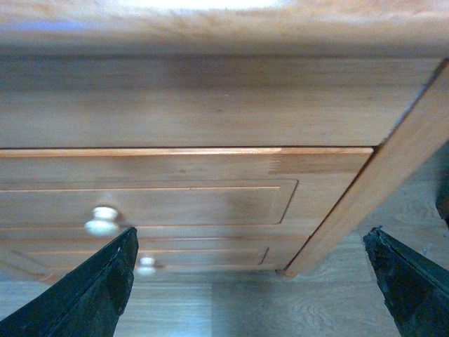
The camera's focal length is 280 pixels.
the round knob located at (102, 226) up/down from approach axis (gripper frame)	2.7 inches down
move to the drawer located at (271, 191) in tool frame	1.0 inches right, 1.7 inches down, 3.6 inches forward
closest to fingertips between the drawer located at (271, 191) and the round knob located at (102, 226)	the drawer
